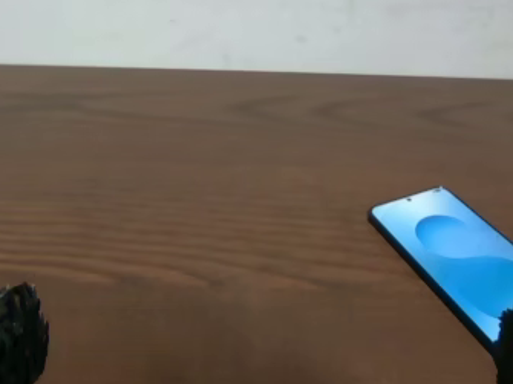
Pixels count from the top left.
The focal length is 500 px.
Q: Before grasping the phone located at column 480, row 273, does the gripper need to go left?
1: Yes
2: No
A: 2
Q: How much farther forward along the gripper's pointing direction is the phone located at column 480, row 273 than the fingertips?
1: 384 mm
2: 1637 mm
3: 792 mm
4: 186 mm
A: 4
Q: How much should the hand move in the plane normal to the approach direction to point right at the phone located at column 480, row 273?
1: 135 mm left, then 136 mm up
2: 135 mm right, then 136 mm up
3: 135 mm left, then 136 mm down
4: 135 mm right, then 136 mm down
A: 4
